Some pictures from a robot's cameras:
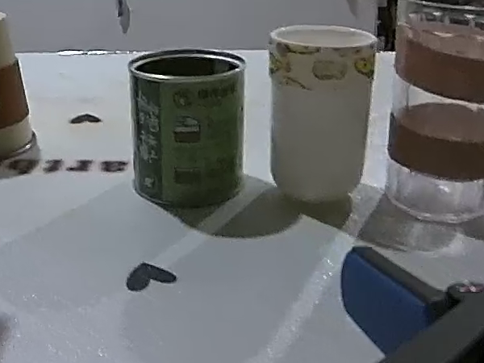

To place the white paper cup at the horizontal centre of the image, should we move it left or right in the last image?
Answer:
left
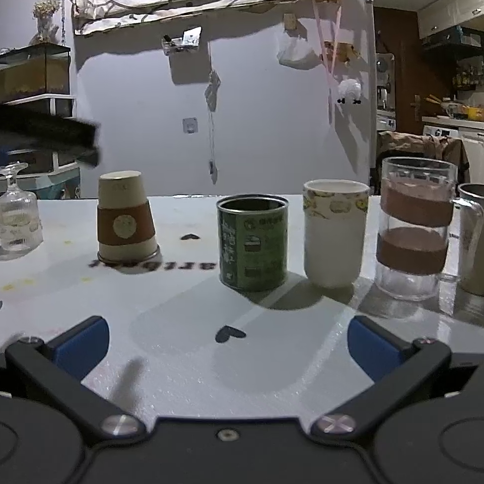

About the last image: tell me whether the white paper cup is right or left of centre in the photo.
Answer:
right
